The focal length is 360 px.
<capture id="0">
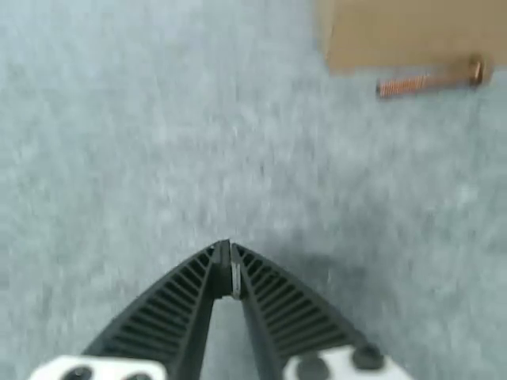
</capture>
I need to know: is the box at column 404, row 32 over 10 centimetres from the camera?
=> yes
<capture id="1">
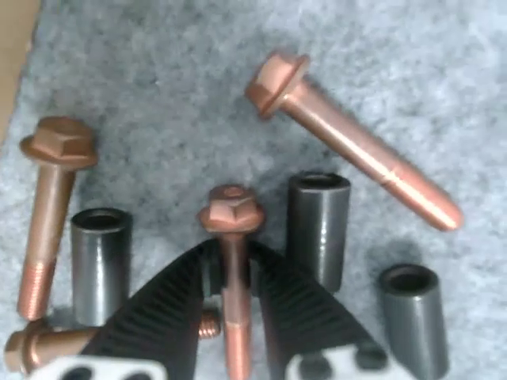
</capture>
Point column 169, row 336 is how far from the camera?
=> 8.5 centimetres
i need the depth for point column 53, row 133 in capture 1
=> 9.7 centimetres
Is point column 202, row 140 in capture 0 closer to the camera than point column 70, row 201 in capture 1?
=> no
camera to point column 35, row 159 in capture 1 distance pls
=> 9.7 centimetres
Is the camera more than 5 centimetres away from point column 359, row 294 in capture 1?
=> yes
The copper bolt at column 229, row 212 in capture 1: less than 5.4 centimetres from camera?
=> no
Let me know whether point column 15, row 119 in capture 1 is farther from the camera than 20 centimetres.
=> no
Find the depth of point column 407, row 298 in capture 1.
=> 10.7 centimetres
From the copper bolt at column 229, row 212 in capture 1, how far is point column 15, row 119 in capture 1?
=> 7.5 centimetres
